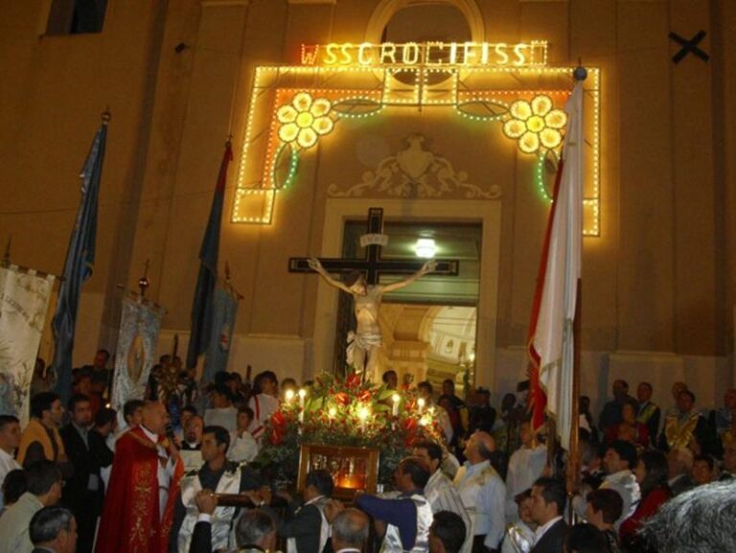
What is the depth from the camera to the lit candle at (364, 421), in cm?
885.2
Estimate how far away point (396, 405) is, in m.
9.195
